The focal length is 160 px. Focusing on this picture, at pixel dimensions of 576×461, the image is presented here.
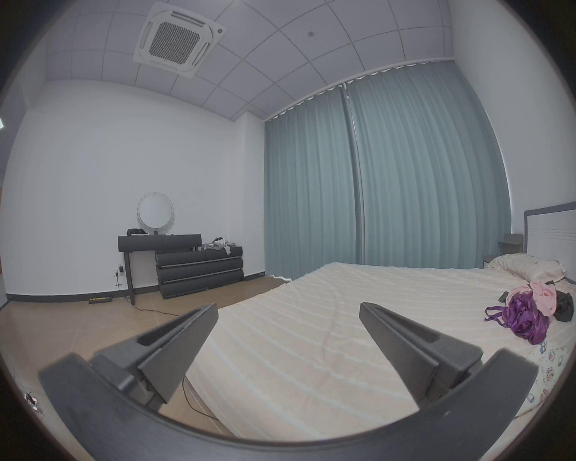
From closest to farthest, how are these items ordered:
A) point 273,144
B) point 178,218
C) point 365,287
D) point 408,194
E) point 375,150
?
1. point 365,287
2. point 408,194
3. point 375,150
4. point 178,218
5. point 273,144

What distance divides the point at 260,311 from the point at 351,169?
69.59 inches

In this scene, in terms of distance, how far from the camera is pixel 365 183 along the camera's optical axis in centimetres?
160.8

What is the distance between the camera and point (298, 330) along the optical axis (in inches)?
18.99

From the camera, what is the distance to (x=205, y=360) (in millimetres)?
317

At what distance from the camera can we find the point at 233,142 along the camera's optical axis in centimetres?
250.2

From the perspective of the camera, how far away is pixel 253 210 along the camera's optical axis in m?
2.48

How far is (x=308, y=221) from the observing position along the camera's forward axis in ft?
6.81

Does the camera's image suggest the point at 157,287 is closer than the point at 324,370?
No

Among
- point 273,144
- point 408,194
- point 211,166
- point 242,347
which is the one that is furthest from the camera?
point 273,144

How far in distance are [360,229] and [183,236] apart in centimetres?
210.5

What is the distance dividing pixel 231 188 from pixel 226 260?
1.20 metres

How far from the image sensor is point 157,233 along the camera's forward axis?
1.67 meters

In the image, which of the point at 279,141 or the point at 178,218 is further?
the point at 279,141

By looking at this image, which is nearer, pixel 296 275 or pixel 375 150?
pixel 375 150

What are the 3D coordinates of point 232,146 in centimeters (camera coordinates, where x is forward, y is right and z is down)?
(251.2, -98.4, -152.7)

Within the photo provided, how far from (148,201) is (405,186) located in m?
3.00

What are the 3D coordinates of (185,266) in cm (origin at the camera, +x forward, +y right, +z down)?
(167.4, -124.3, 43.6)

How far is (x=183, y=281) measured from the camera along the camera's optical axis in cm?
160.3

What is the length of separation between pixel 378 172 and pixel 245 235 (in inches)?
78.28

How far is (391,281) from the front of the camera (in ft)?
2.81

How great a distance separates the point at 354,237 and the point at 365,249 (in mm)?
190

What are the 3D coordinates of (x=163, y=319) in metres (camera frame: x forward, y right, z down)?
(1.051, -1.118, 0.804)
